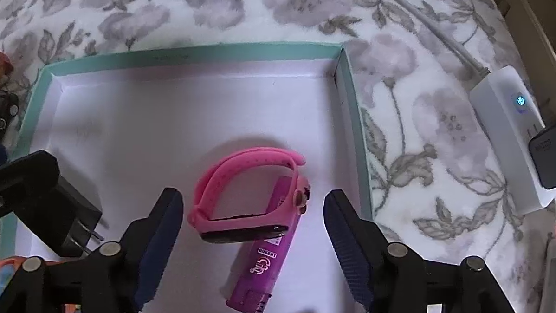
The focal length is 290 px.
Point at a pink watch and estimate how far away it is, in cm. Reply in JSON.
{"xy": [249, 227], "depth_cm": 12.7}
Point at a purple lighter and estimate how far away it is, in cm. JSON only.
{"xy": [254, 286], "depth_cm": 13.0}
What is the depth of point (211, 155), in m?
0.18
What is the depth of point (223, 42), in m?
0.22
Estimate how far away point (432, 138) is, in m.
0.17
